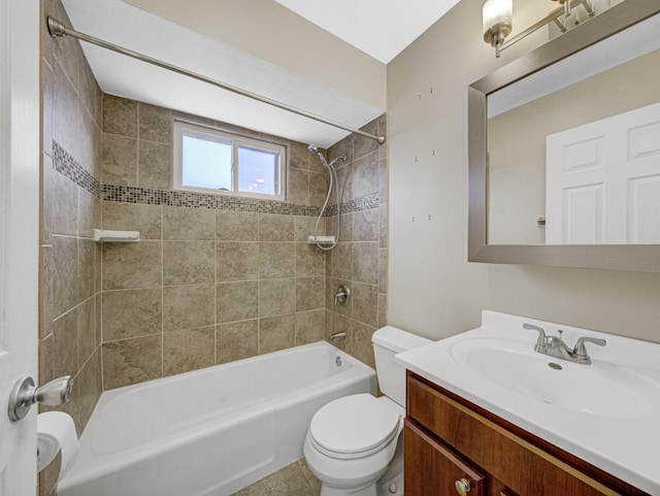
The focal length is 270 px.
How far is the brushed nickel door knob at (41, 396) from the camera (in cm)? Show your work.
Opposite edges: (7, 405), (73, 380)
True span ≈ 11.2 cm
Apparent span = √((73 - 7)² + (405 - 380)²) = 71 px
Distance from the camera = focal length × true span / apparent span = 270 × 11.2 / 71 = 42.6 cm
